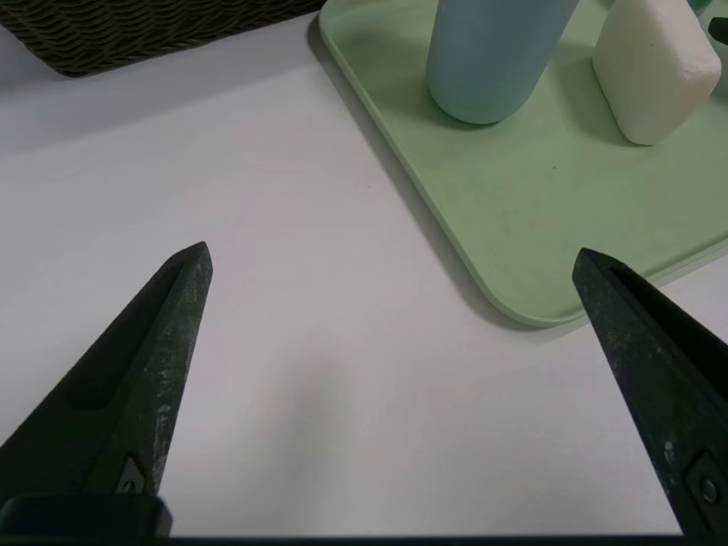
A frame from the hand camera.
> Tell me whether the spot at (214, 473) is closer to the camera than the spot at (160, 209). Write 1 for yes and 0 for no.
1
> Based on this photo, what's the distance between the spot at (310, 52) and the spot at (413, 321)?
Approximately 20.1 cm.
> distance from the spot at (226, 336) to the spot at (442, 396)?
Approximately 10.7 cm.
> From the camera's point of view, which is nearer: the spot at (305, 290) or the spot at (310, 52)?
The spot at (305, 290).
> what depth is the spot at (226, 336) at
Approximately 23.5 cm.
